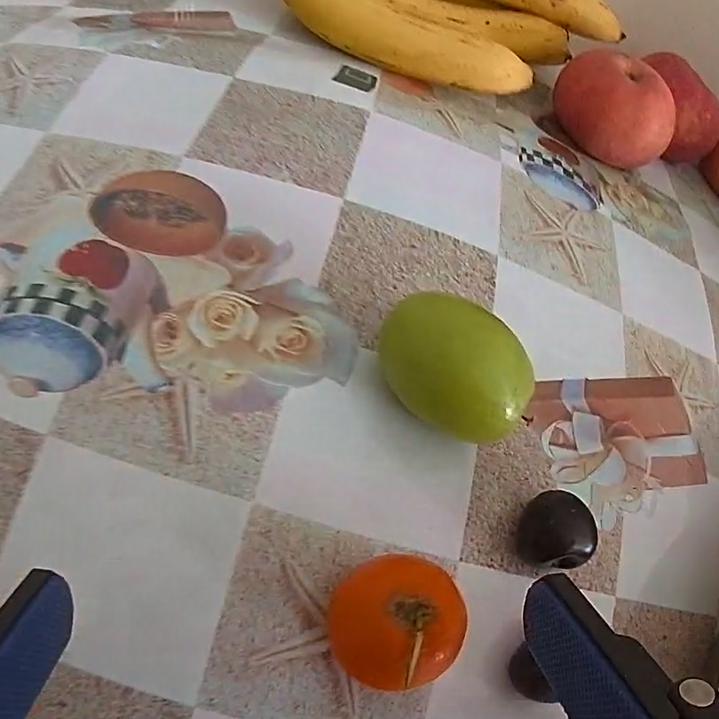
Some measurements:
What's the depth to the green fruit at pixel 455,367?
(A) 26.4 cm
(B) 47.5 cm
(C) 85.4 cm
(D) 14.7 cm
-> D
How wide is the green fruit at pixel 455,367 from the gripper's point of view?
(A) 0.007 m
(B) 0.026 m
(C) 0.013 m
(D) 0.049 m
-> D
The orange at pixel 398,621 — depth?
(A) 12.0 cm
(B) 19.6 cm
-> A
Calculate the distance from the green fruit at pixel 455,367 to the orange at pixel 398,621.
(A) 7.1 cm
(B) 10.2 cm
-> A
